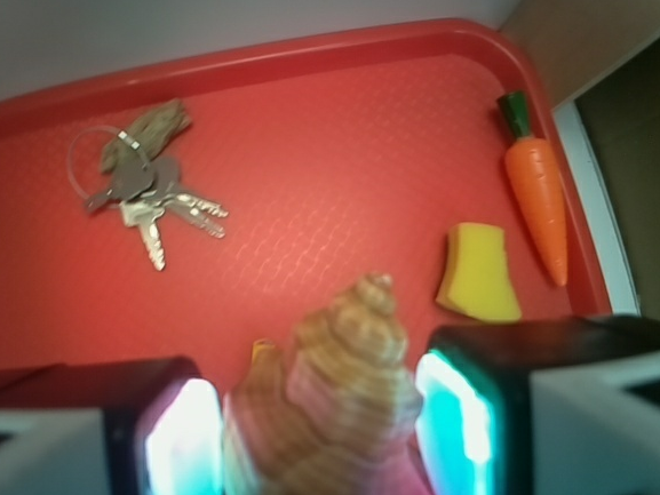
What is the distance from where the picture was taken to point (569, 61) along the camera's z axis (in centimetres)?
22.2

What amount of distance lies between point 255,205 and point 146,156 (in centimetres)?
7.2

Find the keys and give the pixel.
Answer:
(143, 197)

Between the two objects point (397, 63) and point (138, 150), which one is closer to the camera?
point (138, 150)

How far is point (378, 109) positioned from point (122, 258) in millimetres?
189

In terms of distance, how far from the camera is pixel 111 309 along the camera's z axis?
0.217 meters

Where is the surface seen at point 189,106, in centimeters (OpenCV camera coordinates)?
(-9.1, -9.1, 23.9)

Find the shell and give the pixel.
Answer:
[342,410]

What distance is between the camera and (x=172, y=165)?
0.752 ft

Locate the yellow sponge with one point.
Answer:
(479, 273)

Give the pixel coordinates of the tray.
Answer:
[313,73]

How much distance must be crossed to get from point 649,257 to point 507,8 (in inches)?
7.70

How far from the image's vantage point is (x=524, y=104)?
238 mm

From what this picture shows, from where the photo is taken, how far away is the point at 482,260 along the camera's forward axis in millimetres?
213

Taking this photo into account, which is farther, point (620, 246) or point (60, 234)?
point (620, 246)

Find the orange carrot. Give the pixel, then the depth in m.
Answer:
(539, 193), 0.233 m

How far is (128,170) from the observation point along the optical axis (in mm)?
221

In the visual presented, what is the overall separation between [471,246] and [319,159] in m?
0.107

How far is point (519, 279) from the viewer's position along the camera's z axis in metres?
0.247

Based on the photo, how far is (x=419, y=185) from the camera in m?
0.248

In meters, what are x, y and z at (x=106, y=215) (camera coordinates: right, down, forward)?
(-0.137, -0.020, 0.224)
